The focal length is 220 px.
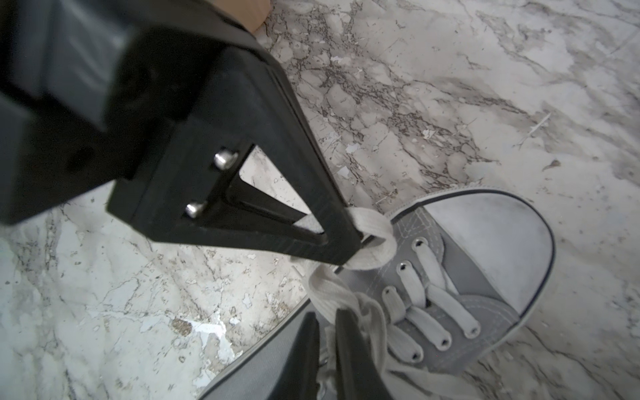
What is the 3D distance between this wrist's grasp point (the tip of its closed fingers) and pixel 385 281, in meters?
0.049

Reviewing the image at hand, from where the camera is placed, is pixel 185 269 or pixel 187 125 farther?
pixel 185 269

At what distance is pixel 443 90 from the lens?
20.9cm

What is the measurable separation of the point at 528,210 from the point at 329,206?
124 millimetres

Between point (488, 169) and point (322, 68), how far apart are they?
178mm

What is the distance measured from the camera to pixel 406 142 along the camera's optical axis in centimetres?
19.7

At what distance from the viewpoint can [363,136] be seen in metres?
0.204

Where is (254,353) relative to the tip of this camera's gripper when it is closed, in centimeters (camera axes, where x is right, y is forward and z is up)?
(-4.1, 3.8, -3.6)

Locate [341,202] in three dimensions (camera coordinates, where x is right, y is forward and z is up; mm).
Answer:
(8, 86, -1)

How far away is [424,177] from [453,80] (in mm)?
100

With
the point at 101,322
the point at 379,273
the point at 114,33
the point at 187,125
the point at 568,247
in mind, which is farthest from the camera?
the point at 101,322

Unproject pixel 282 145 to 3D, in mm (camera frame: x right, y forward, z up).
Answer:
(-11, 66, 14)

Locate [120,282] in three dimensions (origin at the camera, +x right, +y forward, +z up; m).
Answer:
(-0.169, 0.187, -0.065)

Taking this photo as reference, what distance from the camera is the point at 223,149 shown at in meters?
0.066

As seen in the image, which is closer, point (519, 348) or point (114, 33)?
point (114, 33)

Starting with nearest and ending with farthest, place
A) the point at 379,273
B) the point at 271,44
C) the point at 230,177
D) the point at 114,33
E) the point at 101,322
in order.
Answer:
the point at 114,33 → the point at 230,177 → the point at 379,273 → the point at 101,322 → the point at 271,44

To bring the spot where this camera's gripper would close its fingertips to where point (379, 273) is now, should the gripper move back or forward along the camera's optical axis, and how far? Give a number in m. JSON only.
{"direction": "forward", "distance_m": 0.038}

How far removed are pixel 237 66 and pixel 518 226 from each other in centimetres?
15.4

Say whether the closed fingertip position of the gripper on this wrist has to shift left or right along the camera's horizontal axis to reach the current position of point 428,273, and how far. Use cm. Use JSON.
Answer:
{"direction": "right", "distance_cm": 5.7}

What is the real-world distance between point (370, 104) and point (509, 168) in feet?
0.411

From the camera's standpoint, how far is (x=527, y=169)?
6.96 inches

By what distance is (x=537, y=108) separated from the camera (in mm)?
193

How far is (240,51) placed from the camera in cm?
5.7

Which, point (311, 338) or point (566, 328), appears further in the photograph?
point (566, 328)

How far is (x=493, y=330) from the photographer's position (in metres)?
0.114

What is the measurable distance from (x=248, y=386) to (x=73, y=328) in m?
0.169

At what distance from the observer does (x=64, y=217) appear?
21.4 cm
